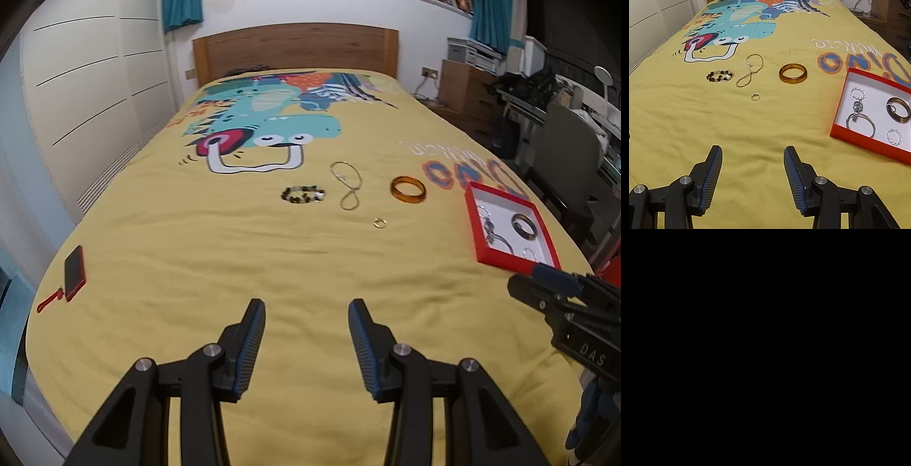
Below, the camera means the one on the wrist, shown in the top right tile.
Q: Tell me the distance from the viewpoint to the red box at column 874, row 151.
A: Maybe 0.250 m.
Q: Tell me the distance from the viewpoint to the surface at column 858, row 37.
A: Maybe 0.604 m.
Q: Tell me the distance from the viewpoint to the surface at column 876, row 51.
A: Maybe 0.492 m.
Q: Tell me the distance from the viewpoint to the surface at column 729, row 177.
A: Maybe 0.248 m.
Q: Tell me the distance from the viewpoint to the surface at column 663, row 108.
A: Maybe 0.382 m.
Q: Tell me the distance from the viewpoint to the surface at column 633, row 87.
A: Maybe 0.507 m.
